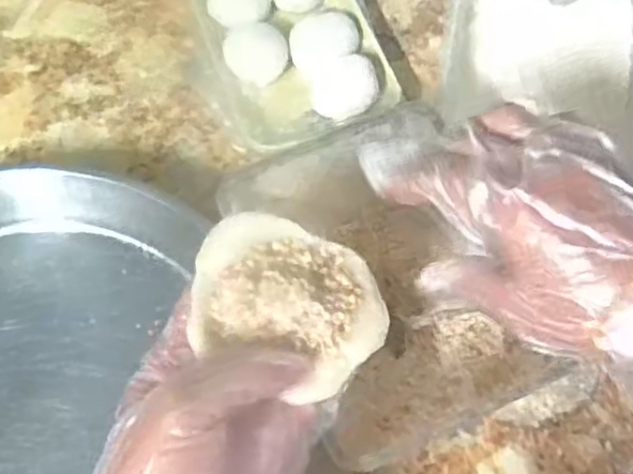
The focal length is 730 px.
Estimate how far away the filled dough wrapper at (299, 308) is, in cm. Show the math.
Edges: (196, 254), (383, 346)
True size ~ 9.1 cm
Size in pixels = sqrt((383 - 196)**2 + (346 - 254)**2) = 208 px
Depth = focal length * true size / size in pixels = 730 * 9.1 / 208 = 31.9 cm
